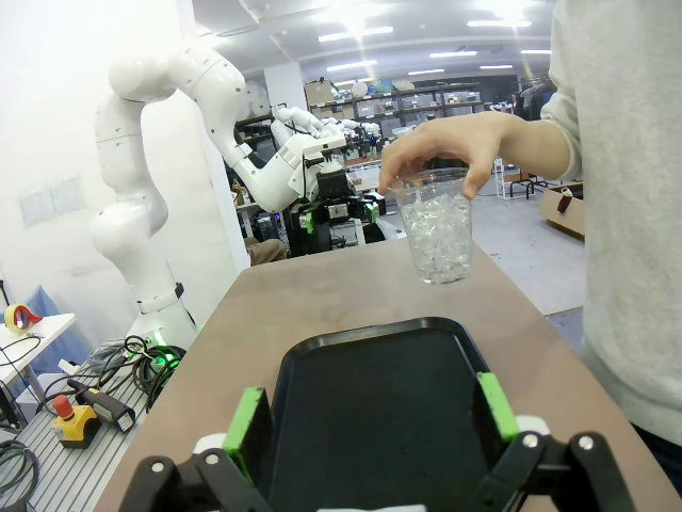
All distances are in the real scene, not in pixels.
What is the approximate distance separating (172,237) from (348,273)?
1.503 m

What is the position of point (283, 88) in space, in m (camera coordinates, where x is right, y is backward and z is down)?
(-0.751, -5.489, -2.755)

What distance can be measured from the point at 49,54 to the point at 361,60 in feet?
15.424

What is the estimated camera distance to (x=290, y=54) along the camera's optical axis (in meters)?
5.220

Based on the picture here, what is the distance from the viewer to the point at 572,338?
1.807 meters

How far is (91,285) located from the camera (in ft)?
6.934

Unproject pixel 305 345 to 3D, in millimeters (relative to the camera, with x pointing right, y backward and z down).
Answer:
(-41, -569, 114)

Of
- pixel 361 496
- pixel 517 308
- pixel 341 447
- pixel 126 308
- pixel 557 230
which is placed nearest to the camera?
pixel 361 496

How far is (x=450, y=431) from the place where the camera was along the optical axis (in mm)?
354

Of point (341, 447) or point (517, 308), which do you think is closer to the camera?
point (341, 447)

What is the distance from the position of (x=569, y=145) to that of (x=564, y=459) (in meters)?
0.456

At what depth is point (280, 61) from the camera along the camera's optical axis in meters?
5.283

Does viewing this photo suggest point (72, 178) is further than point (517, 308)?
Yes

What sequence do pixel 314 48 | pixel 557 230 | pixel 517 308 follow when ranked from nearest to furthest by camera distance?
pixel 517 308, pixel 557 230, pixel 314 48

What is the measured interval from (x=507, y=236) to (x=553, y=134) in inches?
127.78

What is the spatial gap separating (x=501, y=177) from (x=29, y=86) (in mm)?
5147

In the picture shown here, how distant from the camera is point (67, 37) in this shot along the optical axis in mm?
1568

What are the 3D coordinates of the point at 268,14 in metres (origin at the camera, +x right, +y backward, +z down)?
(-0.746, -3.763, -2.909)

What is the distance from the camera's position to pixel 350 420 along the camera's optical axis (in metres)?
0.408

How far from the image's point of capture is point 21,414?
3.828ft

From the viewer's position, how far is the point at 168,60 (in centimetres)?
67.6

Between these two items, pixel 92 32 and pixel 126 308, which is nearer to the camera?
pixel 92 32

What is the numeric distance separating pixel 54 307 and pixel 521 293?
2501 mm
